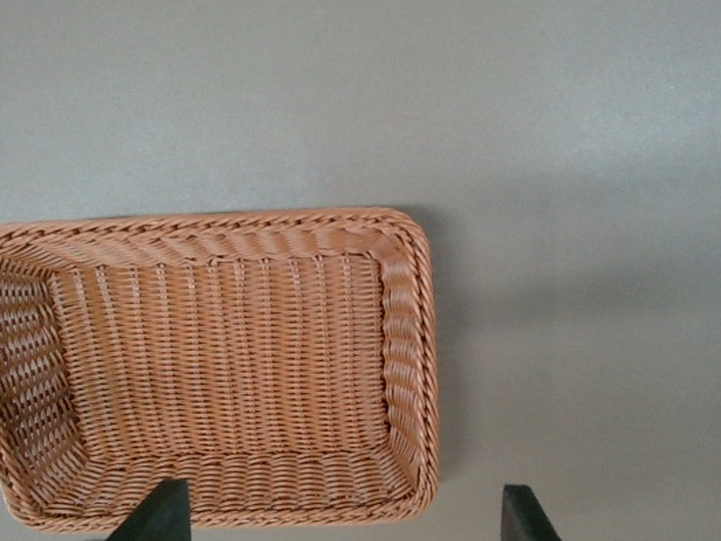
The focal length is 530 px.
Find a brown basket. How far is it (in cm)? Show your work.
Location: (243, 355)
Endpoints: (189, 215), (202, 524)
Apparent size = √((202 - 189)² + (524 - 215)²) = 309 px
Real size ≈ 24.3 cm
Depth = focal length × real size / apparent size = 530 × 24.3 / 309 = 41.7 cm
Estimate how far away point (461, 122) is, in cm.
41.8
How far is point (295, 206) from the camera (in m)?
0.43
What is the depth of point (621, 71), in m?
0.41
